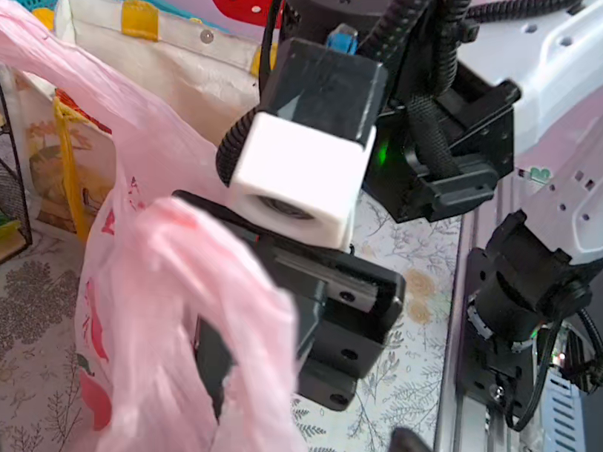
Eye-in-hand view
Q: Compare the surface at column 328, row 92 with the surface at column 363, row 309: which one is closer to the camera?
A: The surface at column 328, row 92
Q: please estimate depth for the surface at column 551, row 321
A: Approx. 0.595m
Q: Which is nearer in depth, the surface at column 550, row 388 or the surface at column 1, row 246?
A: The surface at column 1, row 246
Q: closer one? the surface at column 37, row 99 / the surface at column 501, row 21
A: The surface at column 501, row 21
Q: Please estimate how far the surface at column 1, row 246 lies from the surface at column 37, row 99.
A: Approx. 0.185m
